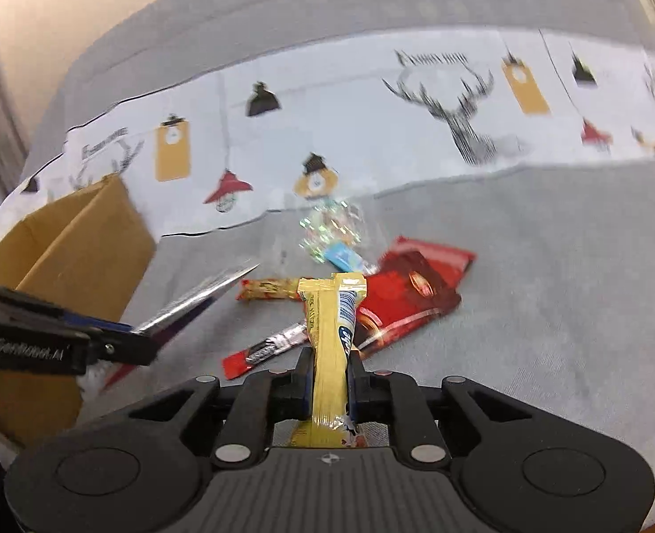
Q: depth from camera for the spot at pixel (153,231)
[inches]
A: 18.0 inches
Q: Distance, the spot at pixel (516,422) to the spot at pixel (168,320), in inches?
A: 8.6 inches
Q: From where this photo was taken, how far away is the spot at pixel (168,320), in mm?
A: 213 millimetres
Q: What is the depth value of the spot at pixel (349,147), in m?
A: 0.460 metres
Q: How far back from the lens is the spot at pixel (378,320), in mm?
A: 251 millimetres
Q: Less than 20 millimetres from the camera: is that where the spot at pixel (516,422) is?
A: No
